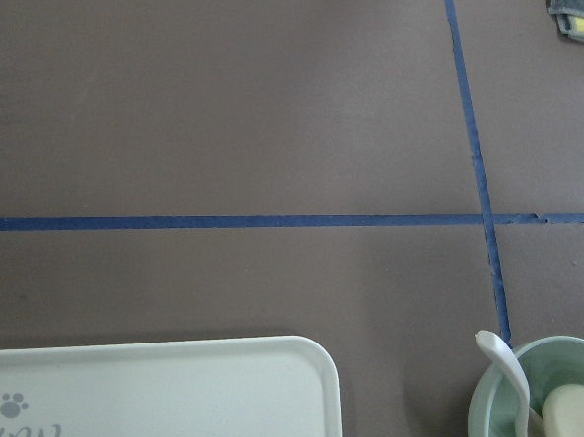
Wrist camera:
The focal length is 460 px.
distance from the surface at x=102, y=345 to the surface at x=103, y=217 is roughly 9.0 centimeters
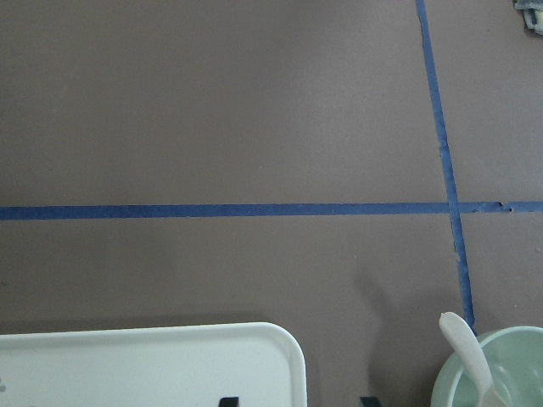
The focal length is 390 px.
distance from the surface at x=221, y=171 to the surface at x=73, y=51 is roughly 15.5 centimeters
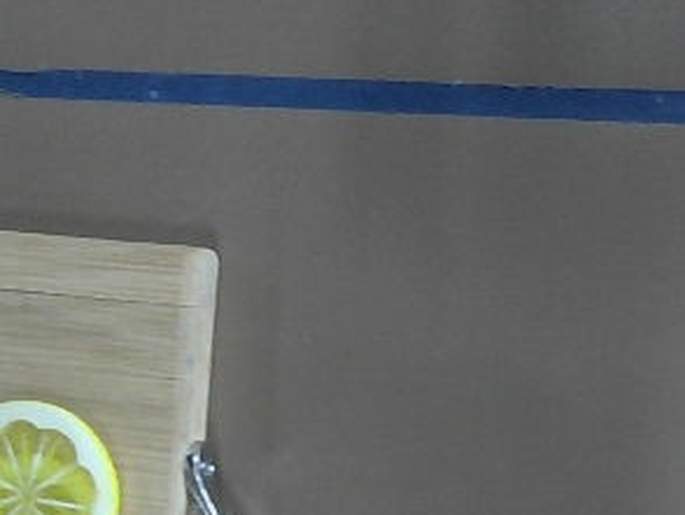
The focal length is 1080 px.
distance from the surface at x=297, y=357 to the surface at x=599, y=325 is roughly 9.7 centimeters
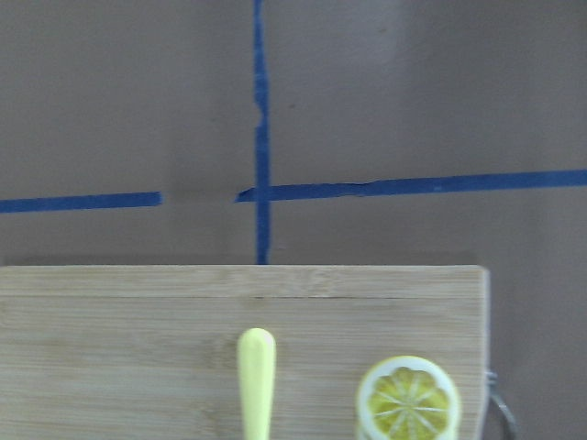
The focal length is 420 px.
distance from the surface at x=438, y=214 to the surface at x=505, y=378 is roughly 11.0 centimeters
